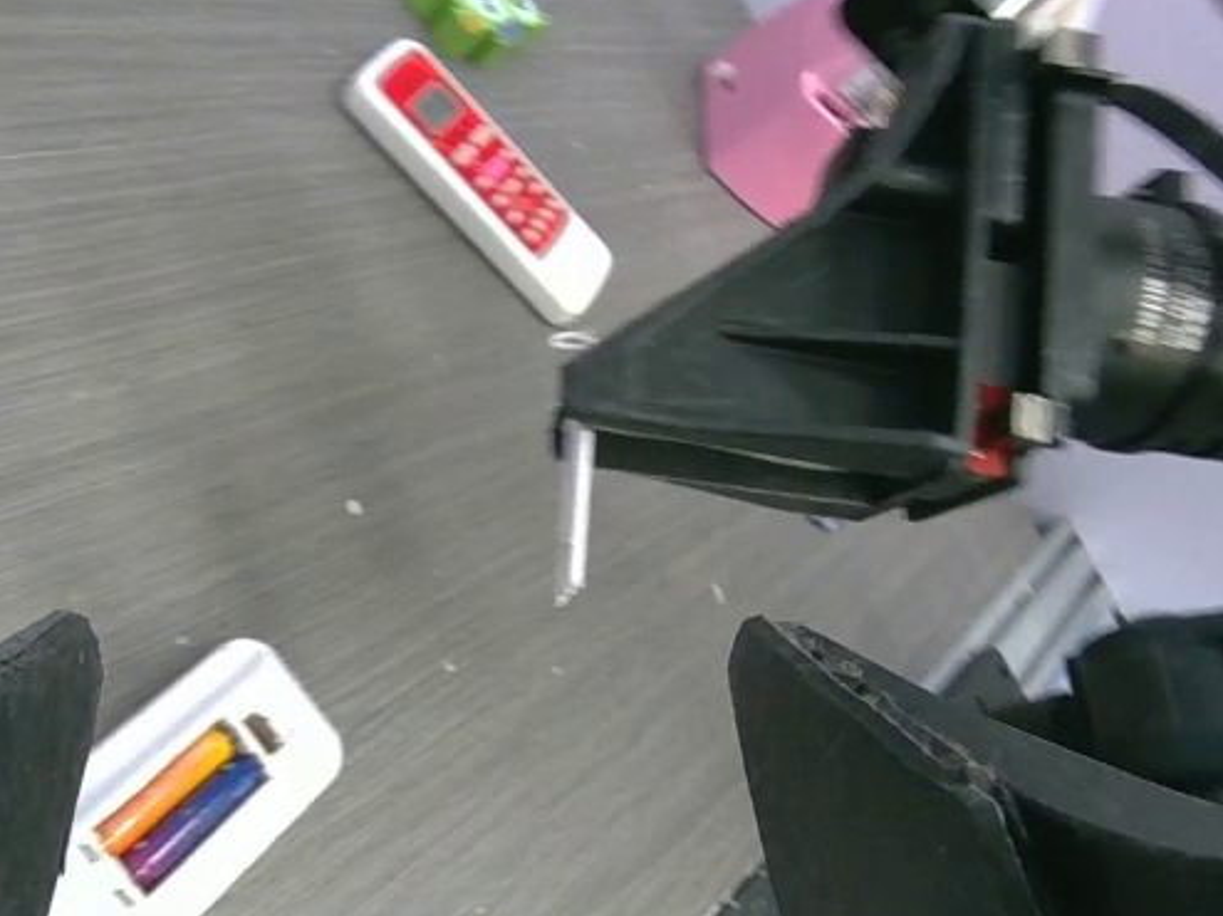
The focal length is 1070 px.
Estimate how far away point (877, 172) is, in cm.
22.4
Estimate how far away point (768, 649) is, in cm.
13.4
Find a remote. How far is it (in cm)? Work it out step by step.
Position in the image: (412, 107)
Edges: (369, 60), (592, 299)
Span in the image = √((592 - 369)² + (299 - 60)²) = 327 px
True span ≈ 13.6 cm
Depth = focal length × true span / span in the image = 1070 × 13.6 / 327 = 44.5 cm
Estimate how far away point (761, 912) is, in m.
0.41
